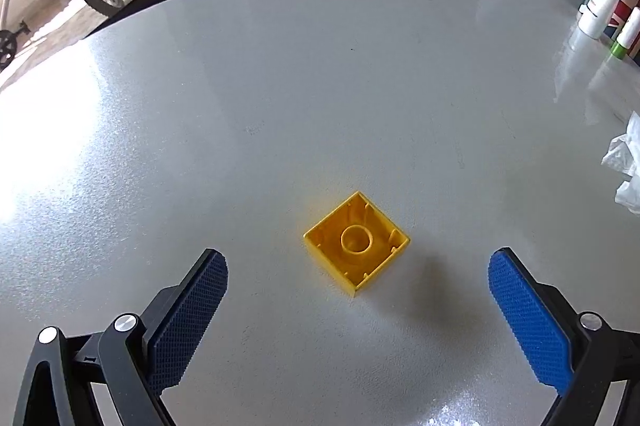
Operator: teleop here, will the yellow toy brick fit between the pads at 1.5 cm open? Yes or no?
Robot: No
Operator: Depth to the yellow toy brick, please. Answer in centimeters.
Robot: 13.2
